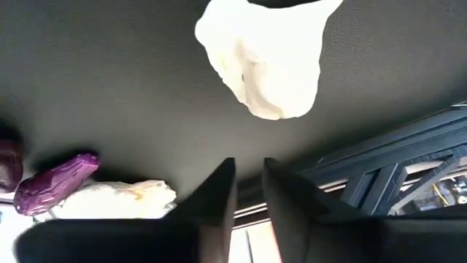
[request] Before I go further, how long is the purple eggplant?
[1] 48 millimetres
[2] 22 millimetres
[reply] 1
